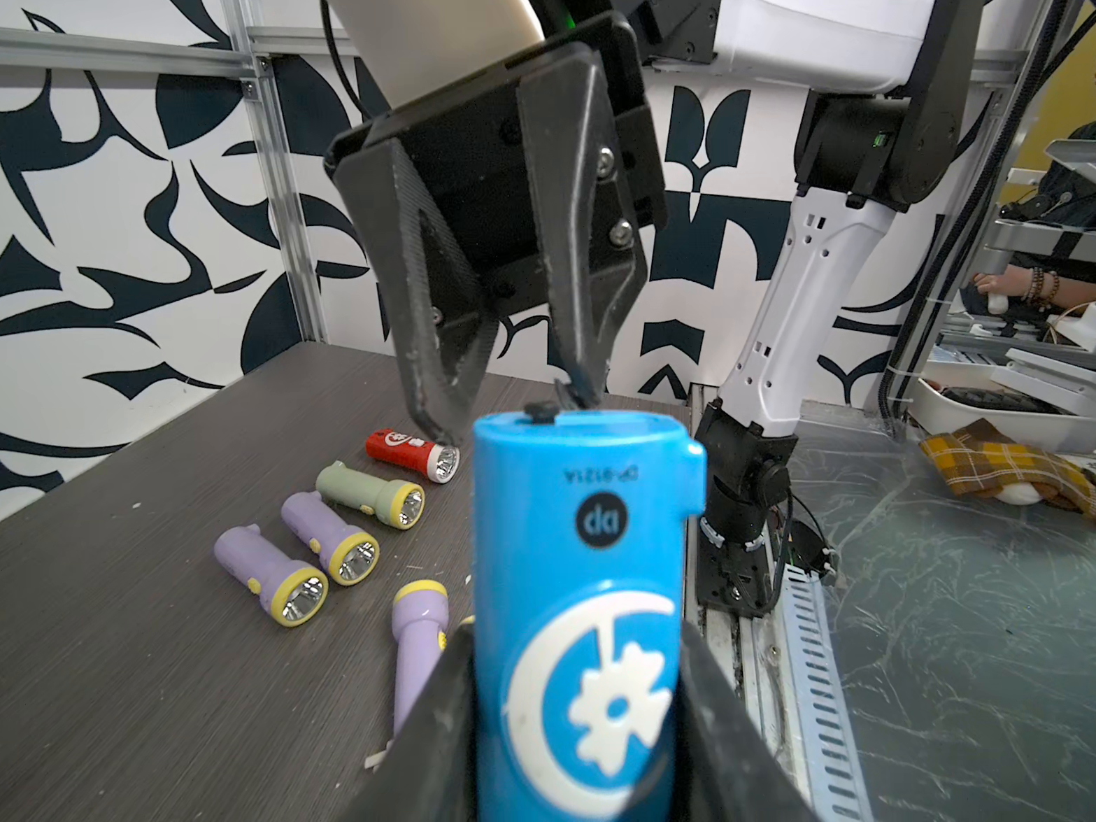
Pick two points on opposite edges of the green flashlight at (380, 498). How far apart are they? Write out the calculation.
Actual size ≈ 12.6 cm
Endpoints: (316, 479), (421, 510)
Size in the image = sqrt((421 - 316)^2 + (510 - 479)^2) = 109 px
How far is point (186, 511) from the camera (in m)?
0.517
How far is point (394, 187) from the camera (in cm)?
12.5
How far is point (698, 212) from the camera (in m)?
0.683
